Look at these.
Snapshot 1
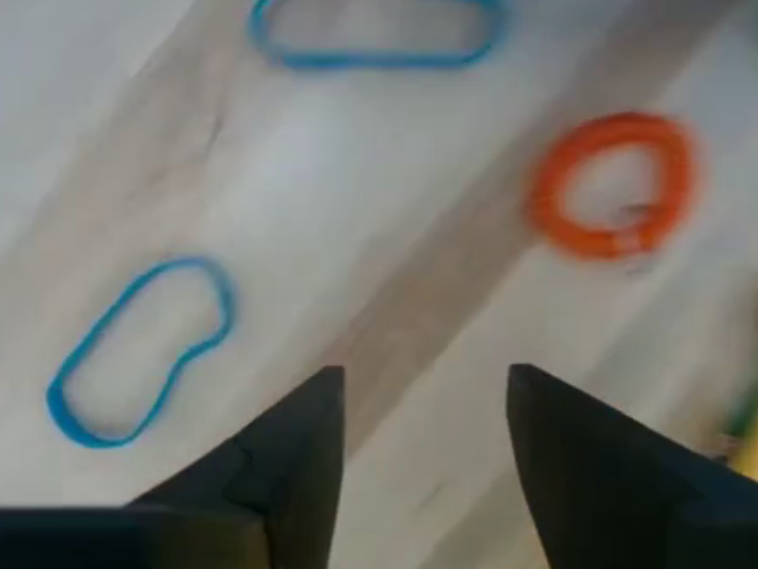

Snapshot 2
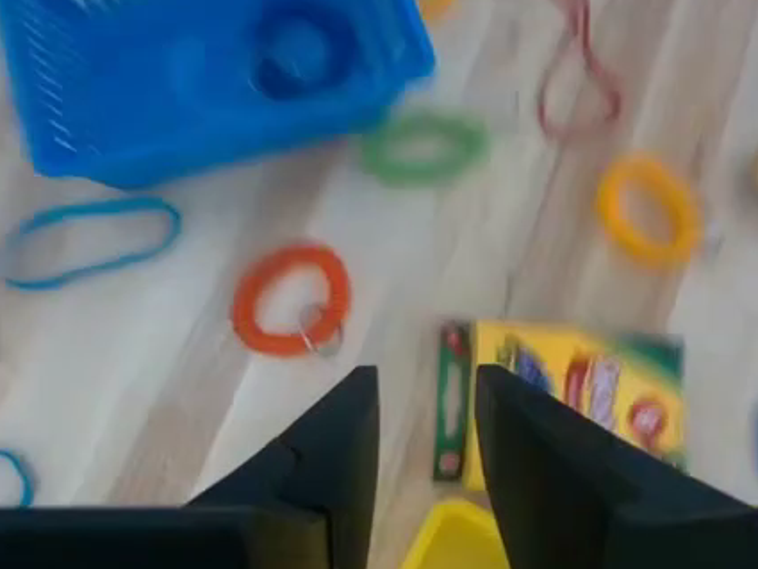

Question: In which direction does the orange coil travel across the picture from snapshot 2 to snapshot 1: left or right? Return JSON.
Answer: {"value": "right"}

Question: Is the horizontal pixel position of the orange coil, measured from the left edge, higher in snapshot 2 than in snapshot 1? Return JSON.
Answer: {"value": "no"}

